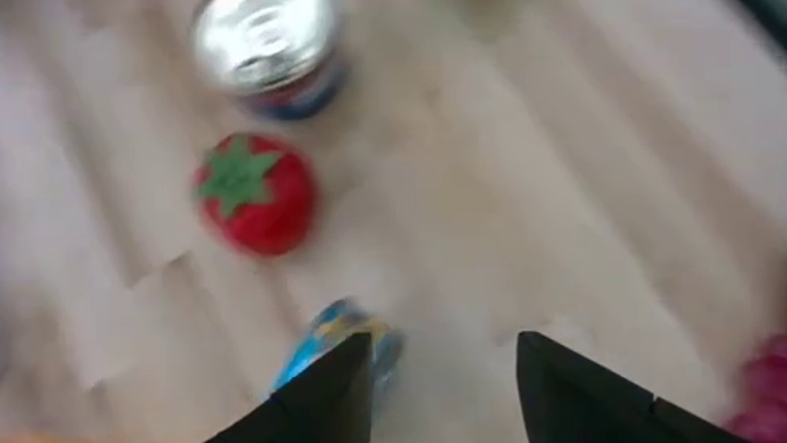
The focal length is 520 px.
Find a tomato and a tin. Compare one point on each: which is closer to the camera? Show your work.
Tomato: pixel (256, 195), depth: about 25.6 cm
Tin: pixel (267, 39), depth: about 29.6 cm
Comparison: 25.6 < 29.6
Answer: tomato
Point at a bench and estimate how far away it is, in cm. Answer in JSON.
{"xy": [558, 175], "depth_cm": 30.1}
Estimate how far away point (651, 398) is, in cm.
7.5
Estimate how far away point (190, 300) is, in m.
0.31
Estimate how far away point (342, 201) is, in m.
0.31
